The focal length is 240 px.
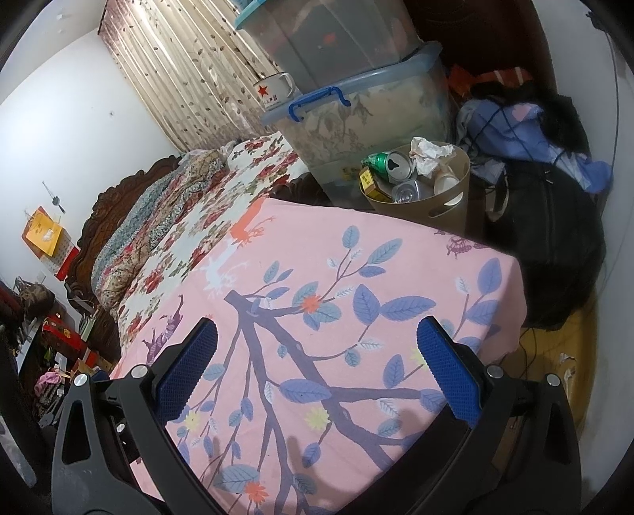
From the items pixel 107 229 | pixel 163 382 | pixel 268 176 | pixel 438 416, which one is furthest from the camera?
pixel 107 229

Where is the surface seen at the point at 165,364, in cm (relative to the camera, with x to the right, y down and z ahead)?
(-5.7, 4.2, 7.3)

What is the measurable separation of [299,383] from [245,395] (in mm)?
75

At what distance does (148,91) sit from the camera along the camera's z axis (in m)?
1.558

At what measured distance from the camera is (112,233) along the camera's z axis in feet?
5.590

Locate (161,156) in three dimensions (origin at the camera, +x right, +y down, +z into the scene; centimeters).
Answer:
(-163.3, -103.7, 204.8)

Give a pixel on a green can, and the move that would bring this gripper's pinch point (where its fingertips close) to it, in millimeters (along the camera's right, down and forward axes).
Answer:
(386, 163), offset (116, -188, 248)

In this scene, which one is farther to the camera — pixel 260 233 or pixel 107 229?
pixel 107 229

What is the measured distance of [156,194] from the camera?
174.5 cm

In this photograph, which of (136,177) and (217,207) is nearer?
(217,207)

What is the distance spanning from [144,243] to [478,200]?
5.553 feet

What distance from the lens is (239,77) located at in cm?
117.3

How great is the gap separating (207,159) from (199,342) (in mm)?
1671

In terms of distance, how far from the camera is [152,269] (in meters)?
1.076

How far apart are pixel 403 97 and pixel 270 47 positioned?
1.209 feet

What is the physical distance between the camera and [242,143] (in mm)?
1609

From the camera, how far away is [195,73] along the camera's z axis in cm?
122.9

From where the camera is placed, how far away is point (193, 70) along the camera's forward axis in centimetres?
120.6
